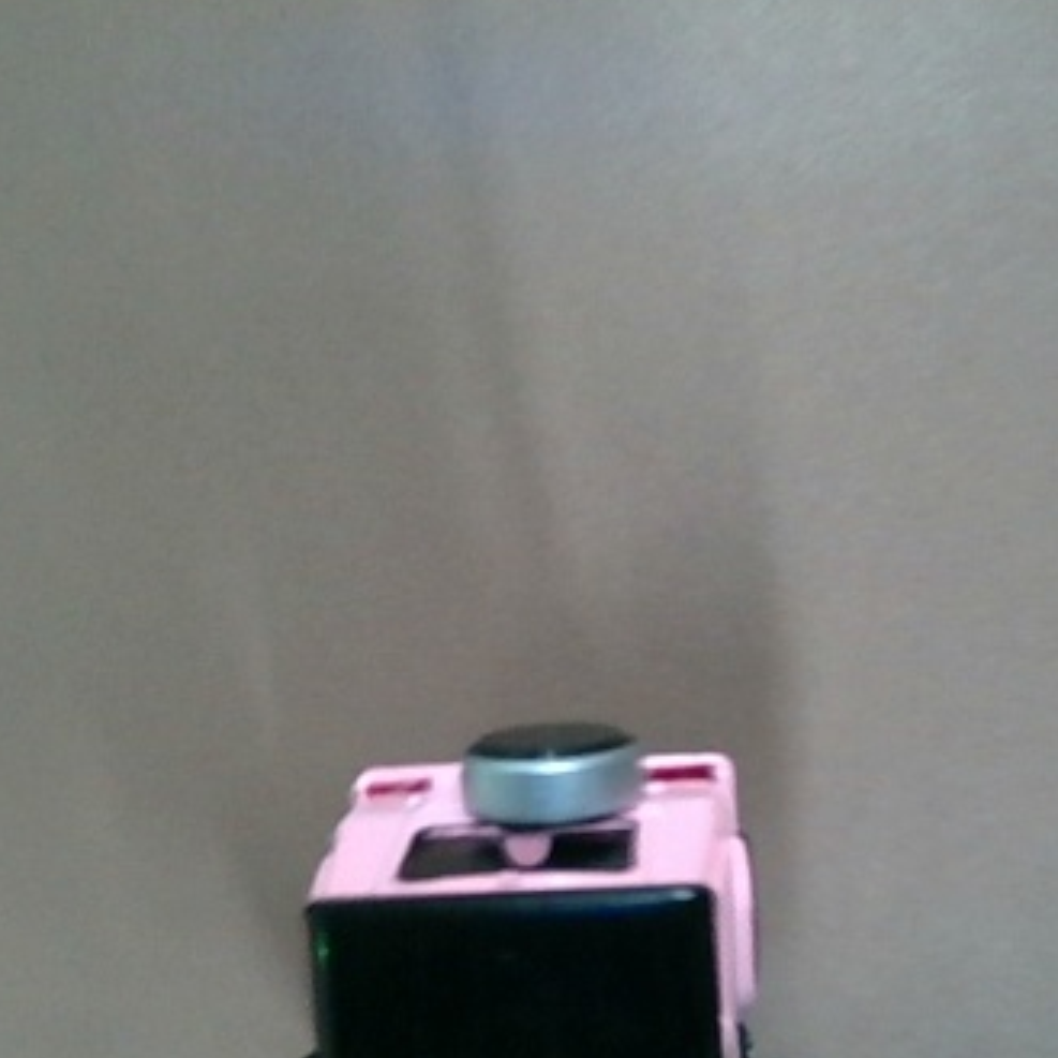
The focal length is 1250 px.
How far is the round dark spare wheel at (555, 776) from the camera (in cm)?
14.1
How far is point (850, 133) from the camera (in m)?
0.17
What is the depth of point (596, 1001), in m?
0.13
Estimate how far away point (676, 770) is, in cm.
15.4
